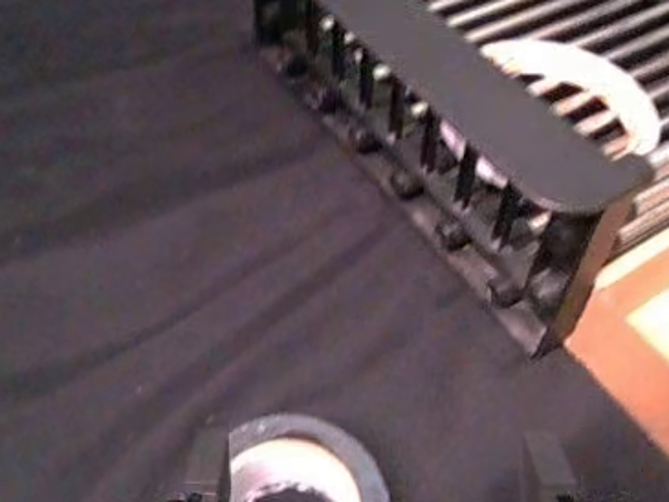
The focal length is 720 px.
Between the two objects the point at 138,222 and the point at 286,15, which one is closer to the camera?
the point at 138,222

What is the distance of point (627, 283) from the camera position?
0.240 meters

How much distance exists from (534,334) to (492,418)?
0.035m

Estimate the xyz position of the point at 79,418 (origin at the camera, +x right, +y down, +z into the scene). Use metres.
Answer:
(-0.086, 0.057, 0.246)

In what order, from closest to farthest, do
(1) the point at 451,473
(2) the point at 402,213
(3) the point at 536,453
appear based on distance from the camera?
(3) the point at 536,453 < (1) the point at 451,473 < (2) the point at 402,213

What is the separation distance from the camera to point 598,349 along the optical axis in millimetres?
245

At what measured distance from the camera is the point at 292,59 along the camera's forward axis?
1.147 ft

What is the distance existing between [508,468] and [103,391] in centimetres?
13.9

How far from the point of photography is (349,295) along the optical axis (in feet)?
0.905

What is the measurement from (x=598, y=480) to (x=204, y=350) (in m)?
0.140

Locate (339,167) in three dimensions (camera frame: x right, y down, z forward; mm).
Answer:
(2, -37, 319)

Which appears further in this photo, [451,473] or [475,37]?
[475,37]

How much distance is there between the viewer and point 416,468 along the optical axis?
0.766ft

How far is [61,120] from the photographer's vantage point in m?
0.342

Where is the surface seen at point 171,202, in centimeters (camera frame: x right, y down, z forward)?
(-6.9, -2.1, 30.7)

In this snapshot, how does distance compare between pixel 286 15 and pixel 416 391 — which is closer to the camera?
pixel 416 391

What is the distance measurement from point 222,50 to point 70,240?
0.449ft

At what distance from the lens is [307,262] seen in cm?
28.6

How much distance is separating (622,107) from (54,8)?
0.306 metres

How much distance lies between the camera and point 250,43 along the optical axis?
0.379 metres

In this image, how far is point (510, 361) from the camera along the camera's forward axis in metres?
0.257

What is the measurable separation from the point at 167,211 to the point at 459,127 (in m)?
0.144

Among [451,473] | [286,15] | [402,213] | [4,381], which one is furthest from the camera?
[286,15]
